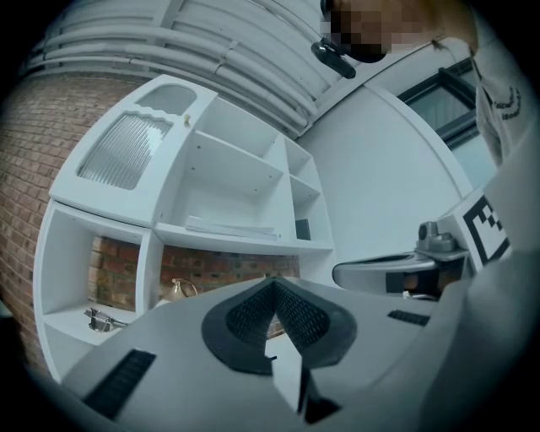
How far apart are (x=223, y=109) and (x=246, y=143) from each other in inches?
9.42

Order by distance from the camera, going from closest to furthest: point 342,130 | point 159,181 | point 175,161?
1. point 159,181
2. point 175,161
3. point 342,130

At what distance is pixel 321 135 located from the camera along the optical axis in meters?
1.216

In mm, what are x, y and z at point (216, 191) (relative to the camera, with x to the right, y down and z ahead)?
(-258, -113, 576)

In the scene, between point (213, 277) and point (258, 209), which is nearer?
point (213, 277)

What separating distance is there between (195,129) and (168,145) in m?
0.130

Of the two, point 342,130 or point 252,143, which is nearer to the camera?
point 252,143

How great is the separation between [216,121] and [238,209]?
0.493m

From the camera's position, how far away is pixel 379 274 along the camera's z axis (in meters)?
0.083

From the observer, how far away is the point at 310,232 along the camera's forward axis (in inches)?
27.46

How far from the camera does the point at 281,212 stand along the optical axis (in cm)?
51.1

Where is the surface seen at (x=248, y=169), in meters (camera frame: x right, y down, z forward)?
(-0.093, -0.192, 0.514)

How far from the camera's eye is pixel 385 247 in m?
0.622

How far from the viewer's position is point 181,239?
0.956ft

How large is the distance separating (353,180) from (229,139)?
927 mm

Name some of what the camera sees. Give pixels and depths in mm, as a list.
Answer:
- book [229,228]: 302 mm

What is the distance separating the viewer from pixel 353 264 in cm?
11.1

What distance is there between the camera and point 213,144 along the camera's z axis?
386 mm
